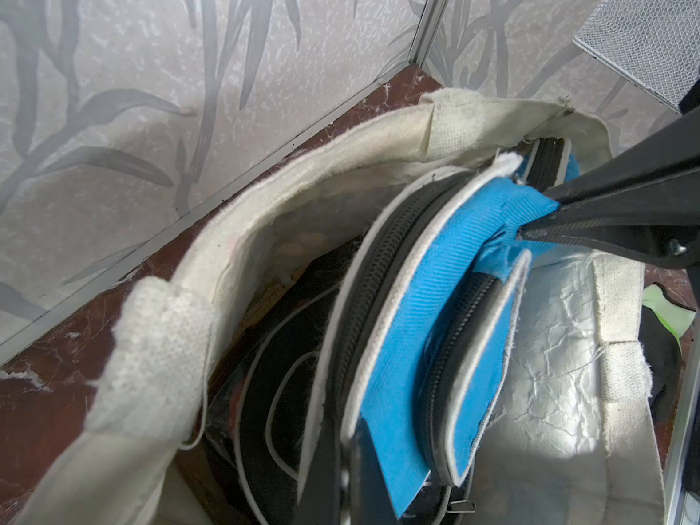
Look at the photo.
<question>Lateral offset, tool tip to the black case at <273, 369>? [centimetres] Digits only. Count left as positive.</question>
<answer>5.7</answer>
<question>Is the gripper going to be short of the black case at <273, 369> even after moving 19 centimeters in the direction it points? Reply YES or NO.</question>
<answer>NO</answer>
